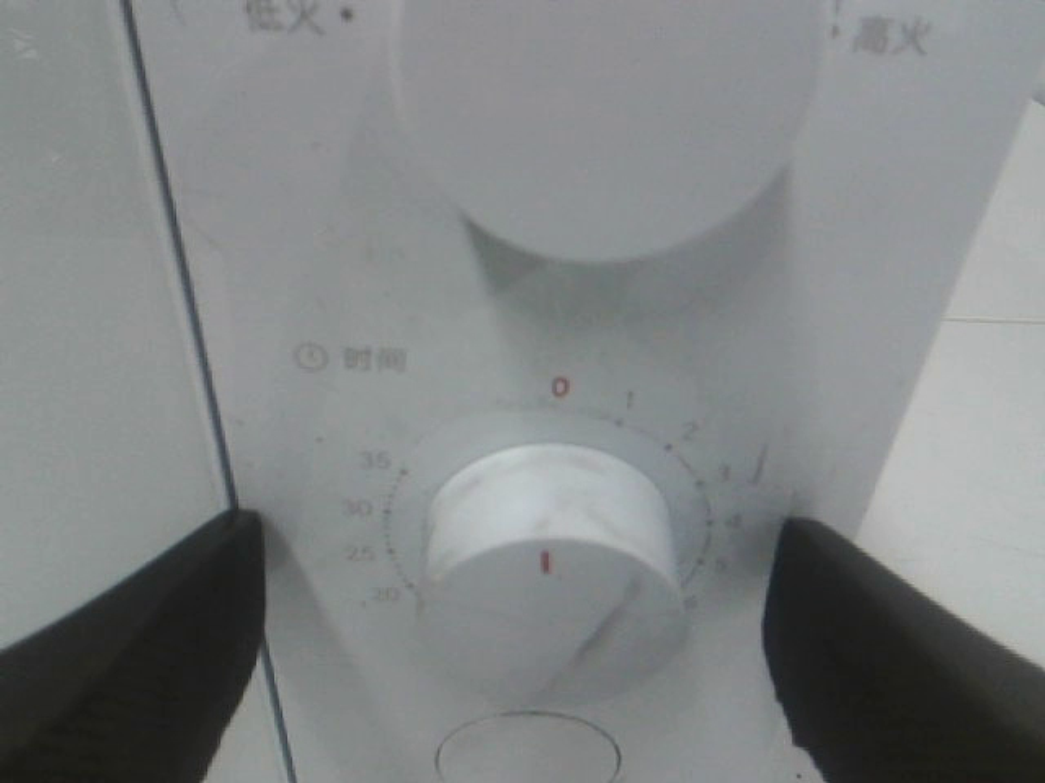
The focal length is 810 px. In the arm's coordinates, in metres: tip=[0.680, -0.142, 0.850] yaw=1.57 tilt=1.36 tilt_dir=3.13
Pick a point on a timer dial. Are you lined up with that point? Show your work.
Timer dial: pixel (552, 575)
Going straight down, the gripper lands at: (524, 573)
Offset right in the picture ≈ 0.002 m
Offset up in the picture ≈ -0.013 m
Picture right, in the arm's axes = (cos(yaw), sin(yaw)) = (cos(1.57), sin(1.57)) = (0.001, 1.000)
Picture up, in the arm's axes = (-sin(yaw), cos(yaw)) = (-1.000, 0.001)
Move = offset right × picture right + offset up × picture up = 0.002 × (0.001, 1.000) + (-0.013) × (-1.000, 0.001) = (0.013, 0.002) m
Goal = tip + move = (0.680, -0.142) + (0.013, 0.002) = (0.693, -0.140) m
Length of the move = √(0.013² + 0.002²) = 0.013 m
Lined up (within 0.02 m)? 0.013 < 0.02, so yes
